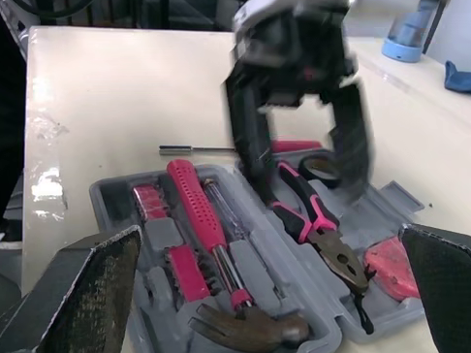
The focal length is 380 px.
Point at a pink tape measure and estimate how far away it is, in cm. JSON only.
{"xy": [393, 268], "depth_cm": 27.9}
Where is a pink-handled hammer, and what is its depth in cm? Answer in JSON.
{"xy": [216, 249], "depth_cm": 26.8}
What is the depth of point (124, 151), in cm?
39.6
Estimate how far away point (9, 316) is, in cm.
6.1
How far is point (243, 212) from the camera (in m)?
0.31
